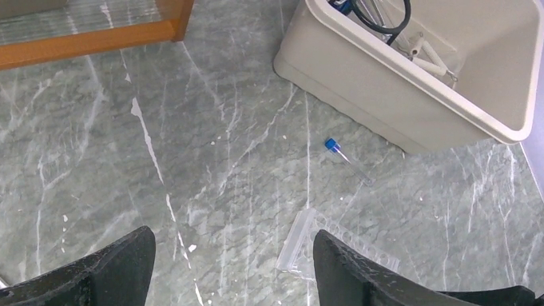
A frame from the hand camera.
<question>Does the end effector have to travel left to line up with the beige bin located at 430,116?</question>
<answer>No</answer>
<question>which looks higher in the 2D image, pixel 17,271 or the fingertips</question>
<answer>The fingertips</answer>
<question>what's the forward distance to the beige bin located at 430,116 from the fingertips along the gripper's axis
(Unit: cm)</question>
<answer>23.1</answer>
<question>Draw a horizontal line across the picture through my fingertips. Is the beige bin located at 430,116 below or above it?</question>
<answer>Above</answer>
